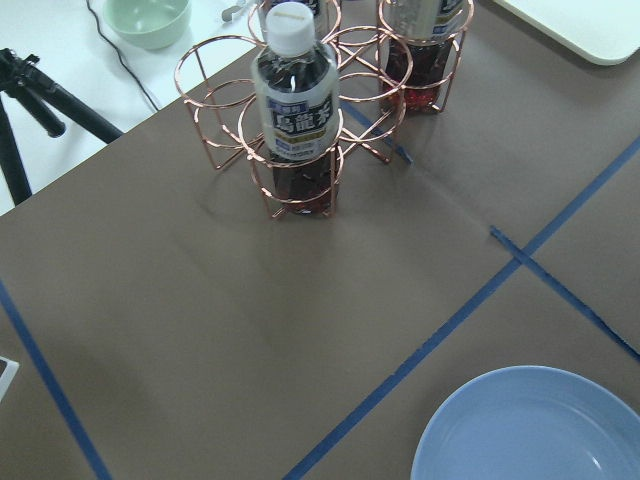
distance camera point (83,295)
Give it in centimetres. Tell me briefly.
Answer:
Point (83,295) is at a depth of 45.0 cm.
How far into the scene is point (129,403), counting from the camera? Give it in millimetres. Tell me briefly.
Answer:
Looking through the camera, point (129,403) is about 406 mm away.
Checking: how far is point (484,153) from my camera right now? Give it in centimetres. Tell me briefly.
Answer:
The z-distance from the camera to point (484,153) is 48.9 cm.
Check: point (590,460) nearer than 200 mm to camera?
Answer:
No.
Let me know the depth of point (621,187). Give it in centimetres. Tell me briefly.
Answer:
The camera is separated from point (621,187) by 46.4 cm.
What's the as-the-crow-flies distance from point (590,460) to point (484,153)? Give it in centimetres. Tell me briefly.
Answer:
The estimated distance from point (484,153) to point (590,460) is 29.7 cm.
